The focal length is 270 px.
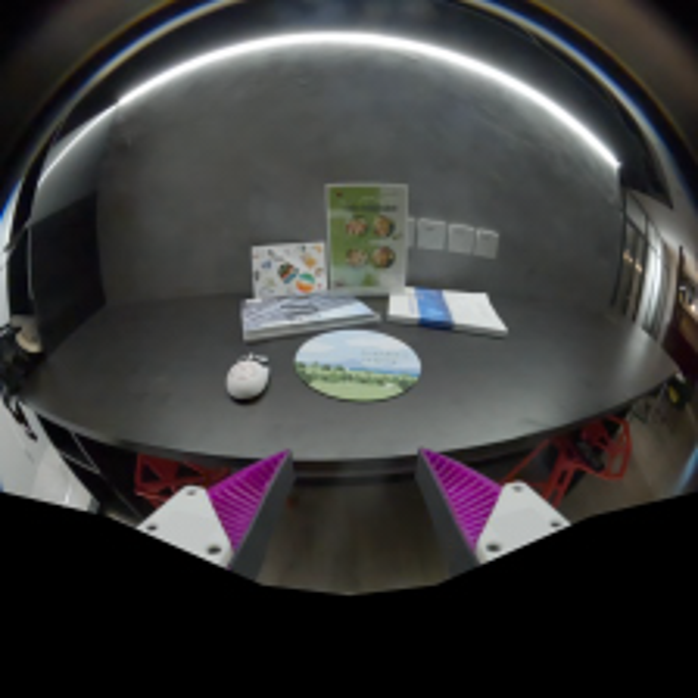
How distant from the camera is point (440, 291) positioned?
791mm

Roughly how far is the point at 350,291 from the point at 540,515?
73.1cm

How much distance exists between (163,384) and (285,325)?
271 millimetres

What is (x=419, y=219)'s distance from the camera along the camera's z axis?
739mm

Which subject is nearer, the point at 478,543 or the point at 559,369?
the point at 478,543

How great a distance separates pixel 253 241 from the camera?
28.67 inches

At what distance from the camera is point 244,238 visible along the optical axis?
71.9 cm

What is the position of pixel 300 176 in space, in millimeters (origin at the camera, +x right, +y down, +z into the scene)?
(-138, -486, 651)

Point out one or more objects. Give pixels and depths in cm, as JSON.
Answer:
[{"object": "dark bench", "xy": [126, 369], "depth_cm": 41.4}, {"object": "small card", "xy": [288, 272], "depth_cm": 74.0}]

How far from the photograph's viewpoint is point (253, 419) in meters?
0.342

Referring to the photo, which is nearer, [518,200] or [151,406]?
[151,406]

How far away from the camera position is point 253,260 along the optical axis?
0.702 metres

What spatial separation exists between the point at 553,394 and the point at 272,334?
562mm

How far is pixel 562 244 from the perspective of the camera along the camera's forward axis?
0.782 meters

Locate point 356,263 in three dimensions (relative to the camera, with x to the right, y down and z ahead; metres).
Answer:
(0.020, -0.231, 0.719)

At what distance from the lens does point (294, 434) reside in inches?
12.73

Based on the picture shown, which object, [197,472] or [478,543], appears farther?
[197,472]

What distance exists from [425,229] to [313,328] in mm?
478
